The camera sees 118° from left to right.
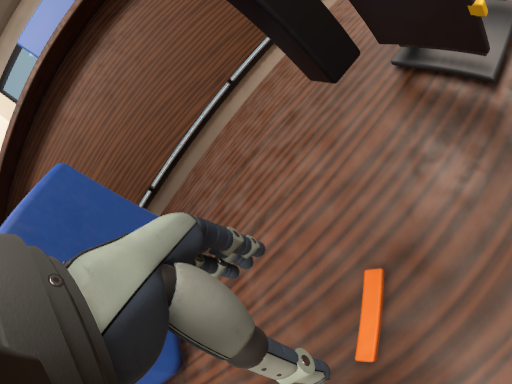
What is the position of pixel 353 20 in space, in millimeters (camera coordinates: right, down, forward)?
(254, -447, 506)

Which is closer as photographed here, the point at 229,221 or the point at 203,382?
the point at 203,382

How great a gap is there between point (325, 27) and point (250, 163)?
0.38 meters

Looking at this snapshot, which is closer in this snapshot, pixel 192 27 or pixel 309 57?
pixel 309 57

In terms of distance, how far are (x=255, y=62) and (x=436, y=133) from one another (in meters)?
2.60

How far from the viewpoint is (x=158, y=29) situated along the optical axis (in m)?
0.86

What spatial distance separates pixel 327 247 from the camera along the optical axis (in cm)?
27.7

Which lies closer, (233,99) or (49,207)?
(49,207)

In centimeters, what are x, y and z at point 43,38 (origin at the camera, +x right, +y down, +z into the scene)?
(-89.0, -64.3, 62.3)

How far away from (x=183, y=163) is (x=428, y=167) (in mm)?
2722

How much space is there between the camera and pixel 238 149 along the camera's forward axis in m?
0.59

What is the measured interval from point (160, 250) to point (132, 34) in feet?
3.76

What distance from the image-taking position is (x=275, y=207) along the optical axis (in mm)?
385

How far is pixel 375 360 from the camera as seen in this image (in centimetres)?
16.6

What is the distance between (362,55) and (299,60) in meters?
0.33

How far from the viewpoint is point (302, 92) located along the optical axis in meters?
0.51

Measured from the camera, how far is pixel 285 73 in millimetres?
630

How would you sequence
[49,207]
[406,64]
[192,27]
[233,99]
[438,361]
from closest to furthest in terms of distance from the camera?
1. [438,361]
2. [406,64]
3. [49,207]
4. [192,27]
5. [233,99]

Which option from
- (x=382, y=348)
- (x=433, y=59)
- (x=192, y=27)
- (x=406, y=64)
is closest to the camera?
(x=382, y=348)

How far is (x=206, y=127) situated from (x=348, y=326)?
8.700ft

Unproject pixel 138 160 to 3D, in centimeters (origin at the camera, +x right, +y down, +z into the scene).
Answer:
(-56.6, -15.2, 109.9)

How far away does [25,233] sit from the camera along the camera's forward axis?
0.28 metres

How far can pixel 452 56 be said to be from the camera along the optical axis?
0.23 metres
